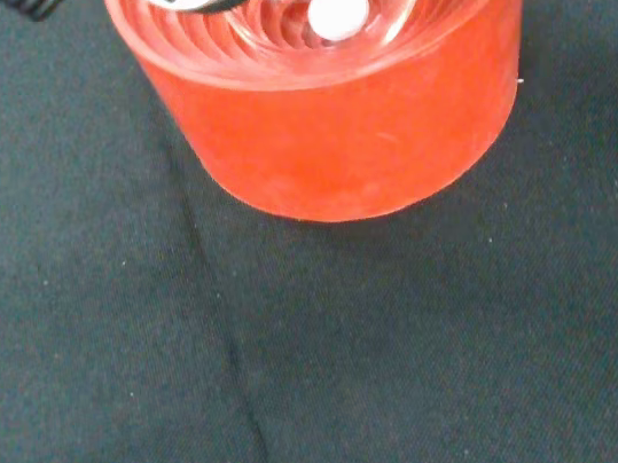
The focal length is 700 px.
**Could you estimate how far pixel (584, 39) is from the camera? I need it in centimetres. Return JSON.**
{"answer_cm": 18.8}

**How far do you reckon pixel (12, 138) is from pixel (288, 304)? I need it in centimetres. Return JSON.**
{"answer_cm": 10.3}

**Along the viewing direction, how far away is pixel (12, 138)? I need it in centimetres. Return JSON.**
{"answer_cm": 21.1}

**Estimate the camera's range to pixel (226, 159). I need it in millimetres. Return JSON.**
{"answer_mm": 164}

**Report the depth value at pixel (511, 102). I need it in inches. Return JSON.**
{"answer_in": 7.1}

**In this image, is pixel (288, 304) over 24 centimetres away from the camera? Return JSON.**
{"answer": false}

